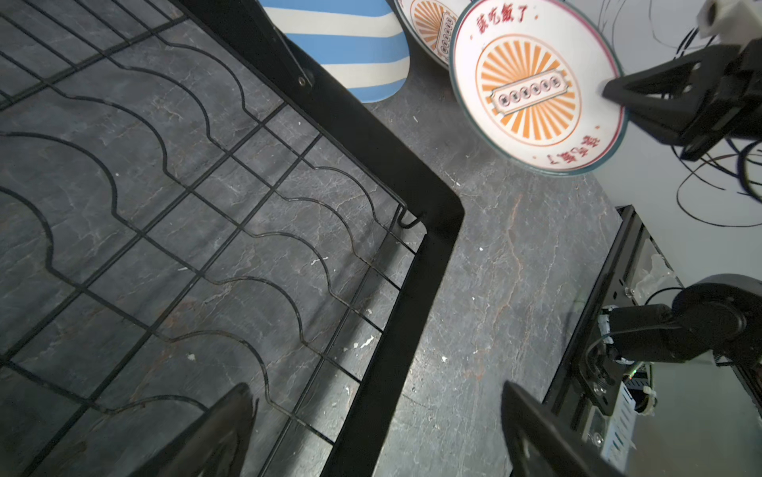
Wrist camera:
Viewed through the wrist-mounted camera, the dish rack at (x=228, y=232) is displaced vertically from the gripper's boresight by 0.7 centimetres up.
The lateral offset of the dish rack from the gripper fingertips is 10.6 centimetres to the left.
The along-axis distance from the fingertips to the dish rack works out to 10.8 centimetres.
